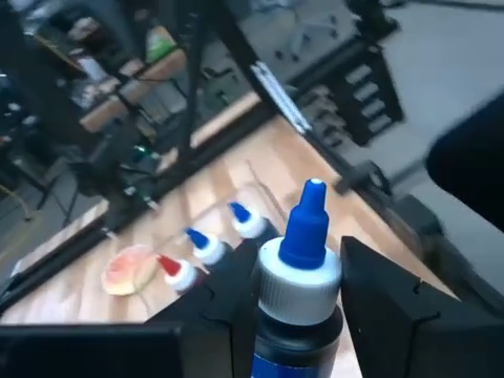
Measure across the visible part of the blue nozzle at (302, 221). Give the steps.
Real size: about 1.1 cm
Edges: (289, 218), (326, 229)
Apparent size = sqrt((326 - 289)^2 + (229 - 218)^2) = 39 px
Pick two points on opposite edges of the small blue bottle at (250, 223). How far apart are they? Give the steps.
Real size: about 2.7 cm
Edges: (242, 236), (257, 213)
Apparent size = sqrt((257 - 242)^2 + (236 - 213)^2) = 27 px
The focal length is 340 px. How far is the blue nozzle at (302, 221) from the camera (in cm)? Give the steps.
Distance from the camera = focal length * real size / apparent size = 340 * 1.1 / 39 = 9.6 cm
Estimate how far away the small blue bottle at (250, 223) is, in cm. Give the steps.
Distance from the camera = focal length * real size / apparent size = 340 * 2.7 / 27 = 34.0 cm
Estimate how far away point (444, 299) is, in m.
0.065
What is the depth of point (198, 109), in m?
0.632
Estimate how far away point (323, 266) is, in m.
0.099
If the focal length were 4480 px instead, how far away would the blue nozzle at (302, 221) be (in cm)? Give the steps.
Distance from the camera = focal length * real size / apparent size = 4480 * 1.1 / 39 = 126.4 cm
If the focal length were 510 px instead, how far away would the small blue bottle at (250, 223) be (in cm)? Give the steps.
Distance from the camera = focal length * real size / apparent size = 510 * 2.7 / 27 = 51.0 cm
